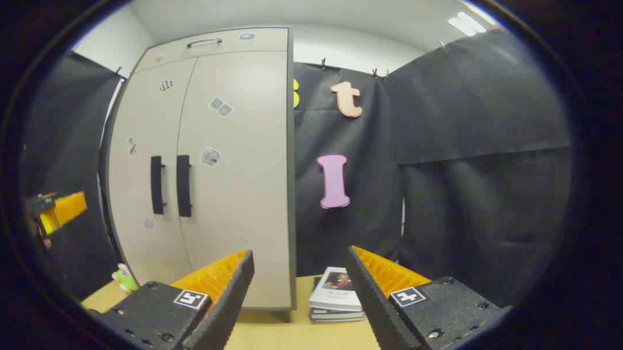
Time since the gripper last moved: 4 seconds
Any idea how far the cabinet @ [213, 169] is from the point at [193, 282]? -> Straight-line distance, the cabinet @ [213, 169] to the point at [193, 282]: 13.0 inches.
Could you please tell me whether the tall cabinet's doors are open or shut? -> The tall cabinet's doors are shut.
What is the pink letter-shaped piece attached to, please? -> The black curtain
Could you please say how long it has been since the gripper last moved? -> 4 seconds
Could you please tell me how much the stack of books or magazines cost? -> I'm sorry, but the photo can't tell me what they cost.
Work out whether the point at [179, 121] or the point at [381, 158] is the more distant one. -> Of the point at [179, 121] and the point at [381, 158], the one with the larger depth is the point at [381, 158].
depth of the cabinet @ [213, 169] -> Along the camera's viewing axis, the cabinet @ [213, 169] is 14.2 inches out.
